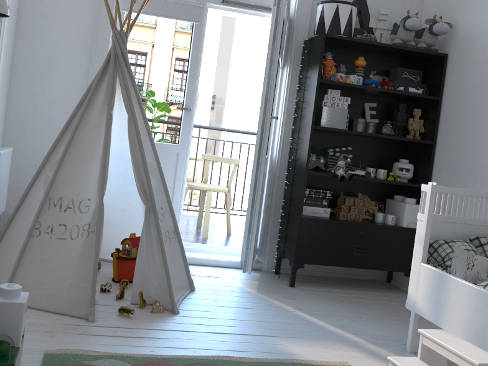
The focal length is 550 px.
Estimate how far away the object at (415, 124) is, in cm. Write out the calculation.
Edge pixels: (418, 108), (414, 139)
Real size ≈ 21.9 cm
Size in pixels = √((418 − 414)² + (139 − 108)²) = 31 px
Distance from the camera = focal length × real size / size in pixels = 550 × 21.9 / 31 = 388.5 cm
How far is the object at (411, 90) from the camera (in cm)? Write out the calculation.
Edge pixels: (397, 88), (427, 91)
Real size ≈ 21.2 cm
Size in pixels = √((427 − 397)² + (91 − 88)²) = 30 px
Distance from the camera = focal length × real size / size in pixels = 550 × 21.2 / 30 = 388.7 cm
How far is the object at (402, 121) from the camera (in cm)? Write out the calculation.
Edge pixels: (405, 102), (398, 136)
Real size ≈ 24.7 cm
Size in pixels = √((405 − 398)² + (136 − 102)²) = 35 px
Distance from the camera = focal length × real size / size in pixels = 550 × 24.7 / 35 = 388.1 cm
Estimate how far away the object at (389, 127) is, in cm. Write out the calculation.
Edge pixels: (366, 128), (420, 128)
Real size ≈ 37.7 cm
Size in pixels = 420 − 366 = 54 px
Distance from the camera = focal length × real size / size in pixels = 550 × 37.7 / 54 = 384.0 cm
